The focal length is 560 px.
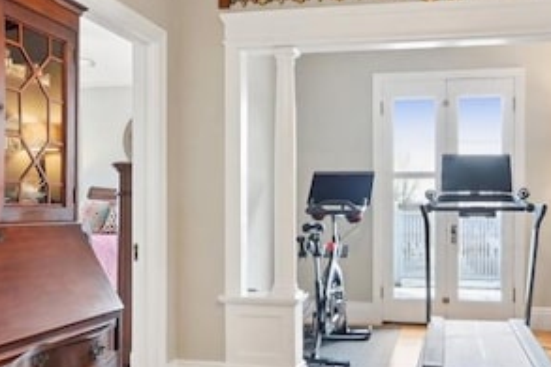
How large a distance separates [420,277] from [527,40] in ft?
9.69

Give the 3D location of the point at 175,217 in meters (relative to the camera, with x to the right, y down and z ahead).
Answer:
(-0.61, 0.22, 3.65)

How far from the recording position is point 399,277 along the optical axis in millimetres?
5546

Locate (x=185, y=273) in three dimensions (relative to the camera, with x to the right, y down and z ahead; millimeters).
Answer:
(-554, 579, 3662)

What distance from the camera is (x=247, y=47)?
357 cm

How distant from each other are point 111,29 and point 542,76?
3921 mm

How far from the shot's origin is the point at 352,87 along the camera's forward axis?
570cm

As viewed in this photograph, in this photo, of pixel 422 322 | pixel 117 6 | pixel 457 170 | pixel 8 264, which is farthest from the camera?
pixel 422 322

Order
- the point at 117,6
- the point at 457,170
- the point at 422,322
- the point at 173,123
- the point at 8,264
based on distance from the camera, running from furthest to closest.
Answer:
the point at 422,322 > the point at 457,170 > the point at 173,123 > the point at 117,6 > the point at 8,264

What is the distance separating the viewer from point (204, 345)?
11.8 feet

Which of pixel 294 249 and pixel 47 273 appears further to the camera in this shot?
pixel 294 249

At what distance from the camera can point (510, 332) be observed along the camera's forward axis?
3891mm

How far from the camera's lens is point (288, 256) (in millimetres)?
3495

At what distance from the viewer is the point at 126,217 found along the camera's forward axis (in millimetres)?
4032

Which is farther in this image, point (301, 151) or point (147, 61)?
point (301, 151)

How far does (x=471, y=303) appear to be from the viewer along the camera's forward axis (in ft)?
17.2

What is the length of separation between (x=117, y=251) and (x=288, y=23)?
2125 mm

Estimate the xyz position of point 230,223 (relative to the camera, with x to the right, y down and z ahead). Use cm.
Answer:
(-26, 25, 358)

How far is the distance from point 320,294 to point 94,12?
2643 millimetres

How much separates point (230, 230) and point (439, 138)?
8.98 ft

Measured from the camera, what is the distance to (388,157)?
5558 millimetres

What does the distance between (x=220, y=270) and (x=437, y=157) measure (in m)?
2.76
